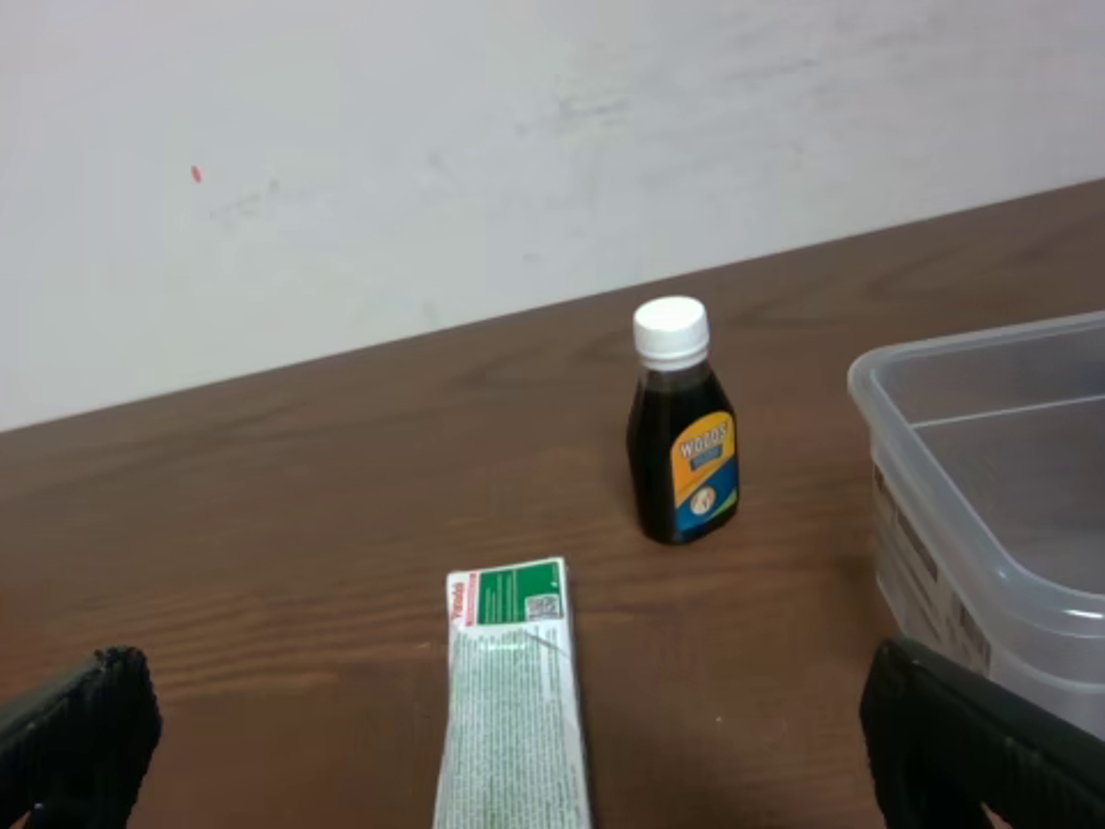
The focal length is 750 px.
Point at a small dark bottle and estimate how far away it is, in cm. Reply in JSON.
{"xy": [682, 417], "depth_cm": 31.5}
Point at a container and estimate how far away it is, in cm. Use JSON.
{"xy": [1046, 422], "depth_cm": 27.8}
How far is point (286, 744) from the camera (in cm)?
30.3
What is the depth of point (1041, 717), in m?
0.071
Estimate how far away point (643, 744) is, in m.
0.267
